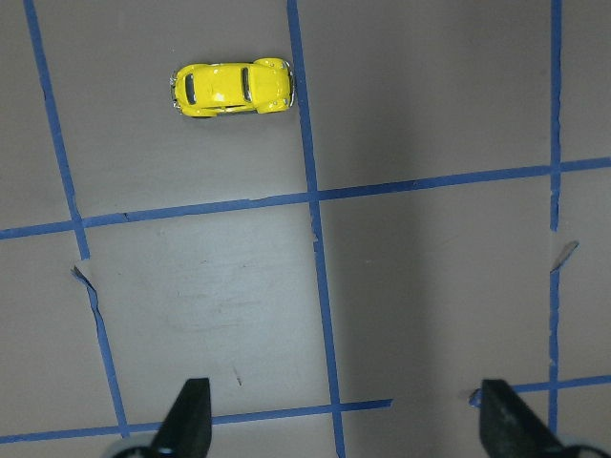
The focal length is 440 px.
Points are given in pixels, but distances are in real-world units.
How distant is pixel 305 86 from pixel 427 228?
0.617 ft

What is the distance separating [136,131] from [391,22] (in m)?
0.27

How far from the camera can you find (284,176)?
0.44 metres

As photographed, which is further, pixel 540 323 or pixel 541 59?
pixel 540 323

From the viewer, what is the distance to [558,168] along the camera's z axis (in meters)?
0.44

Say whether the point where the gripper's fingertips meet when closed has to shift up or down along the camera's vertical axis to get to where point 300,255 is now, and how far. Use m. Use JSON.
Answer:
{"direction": "up", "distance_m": 0.030}

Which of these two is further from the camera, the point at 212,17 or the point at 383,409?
the point at 383,409

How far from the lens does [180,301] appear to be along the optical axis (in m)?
0.47

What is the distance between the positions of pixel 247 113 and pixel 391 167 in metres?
0.15

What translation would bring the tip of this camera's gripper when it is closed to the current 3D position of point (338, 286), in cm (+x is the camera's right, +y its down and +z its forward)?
(1.9, 0.4, 30.8)

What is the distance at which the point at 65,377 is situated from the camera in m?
0.49

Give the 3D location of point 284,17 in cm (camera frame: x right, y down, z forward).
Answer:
(-2.3, -19.7, 41.2)

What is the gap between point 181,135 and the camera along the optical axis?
43.5 centimetres

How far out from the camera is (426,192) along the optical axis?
0.45 metres

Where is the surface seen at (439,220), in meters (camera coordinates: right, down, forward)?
(0.133, -0.008, 0.453)

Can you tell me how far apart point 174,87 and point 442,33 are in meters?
0.26

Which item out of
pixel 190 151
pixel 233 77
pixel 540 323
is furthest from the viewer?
pixel 540 323

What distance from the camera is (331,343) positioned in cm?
48.3

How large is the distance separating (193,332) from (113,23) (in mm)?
318

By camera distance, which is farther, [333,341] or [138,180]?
[333,341]

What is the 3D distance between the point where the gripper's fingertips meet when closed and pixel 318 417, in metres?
0.38

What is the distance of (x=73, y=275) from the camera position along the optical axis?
46.5 centimetres

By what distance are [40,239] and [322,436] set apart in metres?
0.38

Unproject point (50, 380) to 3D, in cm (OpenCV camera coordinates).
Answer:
(-29.0, 17.0, 49.2)

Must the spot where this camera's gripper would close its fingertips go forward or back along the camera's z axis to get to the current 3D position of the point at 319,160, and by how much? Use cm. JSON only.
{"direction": "forward", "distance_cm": 28.0}

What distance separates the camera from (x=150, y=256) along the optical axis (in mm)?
461

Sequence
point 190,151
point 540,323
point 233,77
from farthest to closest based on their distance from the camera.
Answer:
1. point 540,323
2. point 190,151
3. point 233,77
